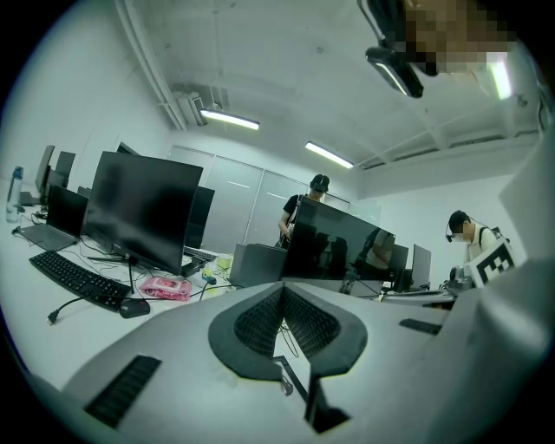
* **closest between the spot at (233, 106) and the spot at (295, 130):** spot at (233, 106)
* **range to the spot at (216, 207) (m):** 2.72
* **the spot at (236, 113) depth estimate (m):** 2.57
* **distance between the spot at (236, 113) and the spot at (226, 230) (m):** 2.86
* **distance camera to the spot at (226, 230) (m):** 2.77
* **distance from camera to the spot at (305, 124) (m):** 2.62
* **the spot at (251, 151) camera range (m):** 2.91
